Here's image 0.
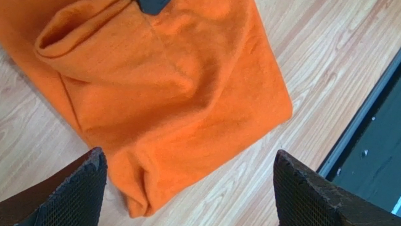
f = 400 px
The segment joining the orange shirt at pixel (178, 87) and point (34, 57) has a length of ten centimetres.
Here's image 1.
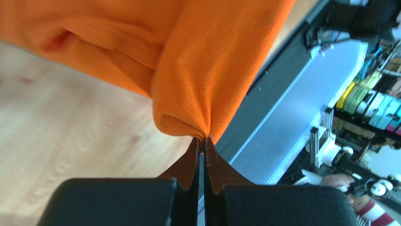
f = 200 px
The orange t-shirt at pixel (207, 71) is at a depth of fourteen centimetres.
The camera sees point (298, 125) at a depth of seventy-one centimetres.
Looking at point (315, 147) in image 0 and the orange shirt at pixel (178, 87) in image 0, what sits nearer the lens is the orange shirt at pixel (178, 87) in image 0.
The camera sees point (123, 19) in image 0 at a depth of twenty-six centimetres.
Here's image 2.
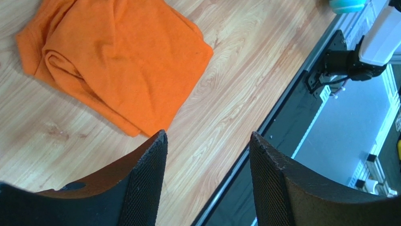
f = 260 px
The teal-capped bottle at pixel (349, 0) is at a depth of fifty-seven centimetres.
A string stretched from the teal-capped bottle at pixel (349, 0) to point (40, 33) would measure sixty-one centimetres.
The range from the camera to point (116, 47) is thirty-three centimetres.
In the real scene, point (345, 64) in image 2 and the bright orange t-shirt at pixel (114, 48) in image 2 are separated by fifty-three centimetres, point to point.
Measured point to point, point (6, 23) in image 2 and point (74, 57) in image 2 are seven centimetres apart.
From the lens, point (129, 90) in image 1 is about twenty-five centimetres away.
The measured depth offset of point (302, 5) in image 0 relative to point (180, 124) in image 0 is six centimetres.
